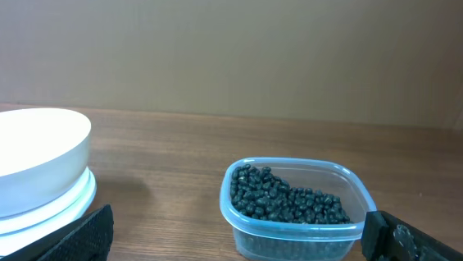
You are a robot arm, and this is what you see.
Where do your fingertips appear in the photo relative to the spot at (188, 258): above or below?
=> Above
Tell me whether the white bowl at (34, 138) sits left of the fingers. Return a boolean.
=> True
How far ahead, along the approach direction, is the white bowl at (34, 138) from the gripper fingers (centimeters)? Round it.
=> 25 cm
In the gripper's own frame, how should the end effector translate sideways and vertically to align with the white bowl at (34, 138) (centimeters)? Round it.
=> 29 cm to the left, 10 cm down
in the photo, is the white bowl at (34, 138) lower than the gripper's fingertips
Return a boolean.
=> False
